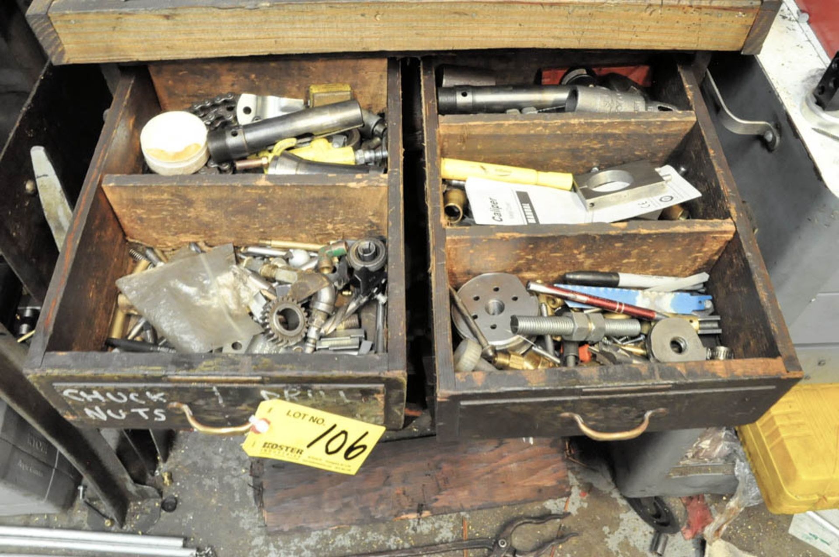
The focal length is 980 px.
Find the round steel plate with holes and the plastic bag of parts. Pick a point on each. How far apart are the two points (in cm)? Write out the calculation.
Round steel plate with holes: at (495, 308), depth ≈ 98.6 cm
Plastic bag of parts: at (194, 301), depth ≈ 97.8 cm
Offset across the image ≈ 30.2 cm
Depth offset = 98.6 - 97.8 = 0.8 cm
Distance = sqrt(offset across the image^2 + depth offset^2) = sqrt(30.2^2 + 0.8^2) = 30.2 cm
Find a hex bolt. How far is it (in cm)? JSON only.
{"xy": [576, 326], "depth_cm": 94.8}
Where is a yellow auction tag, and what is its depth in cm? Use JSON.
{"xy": [310, 436], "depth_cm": 92.9}
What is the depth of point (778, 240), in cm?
97.3
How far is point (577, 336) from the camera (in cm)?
95.8
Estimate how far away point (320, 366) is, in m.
0.86
